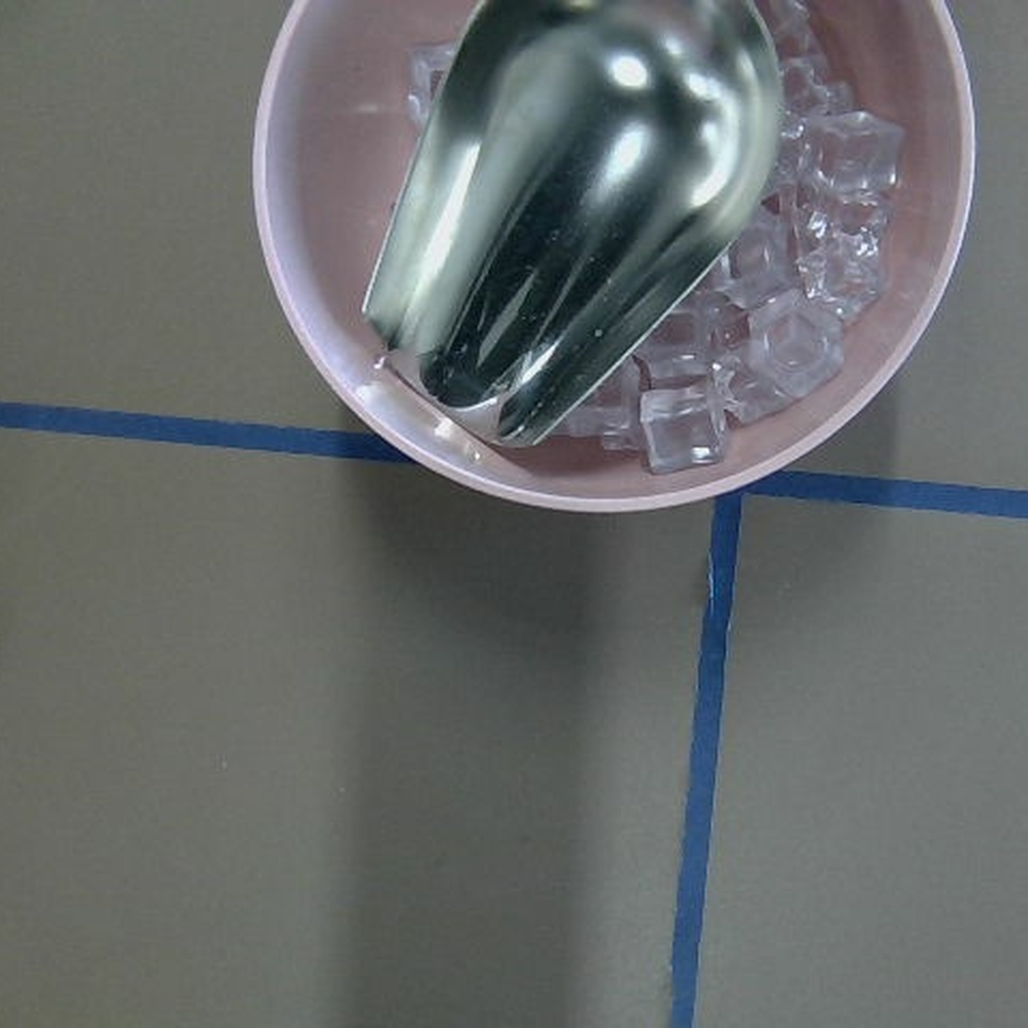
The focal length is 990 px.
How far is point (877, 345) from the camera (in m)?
0.290
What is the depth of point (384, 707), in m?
0.370
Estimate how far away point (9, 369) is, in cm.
38.7
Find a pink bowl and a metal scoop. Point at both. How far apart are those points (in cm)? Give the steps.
Pink bowl: pixel (328, 281), depth: about 30.3 cm
Metal scoop: pixel (572, 193), depth: about 29.0 cm
Difference across the image: about 7.8 cm
Depth difference = 30.3 - 29.0 = 1.3 cm
Straight-line distance = sqrt(difference across the image^2 + depth difference^2) = sqrt(7.8^2 + 1.3^2) = 7.9 cm
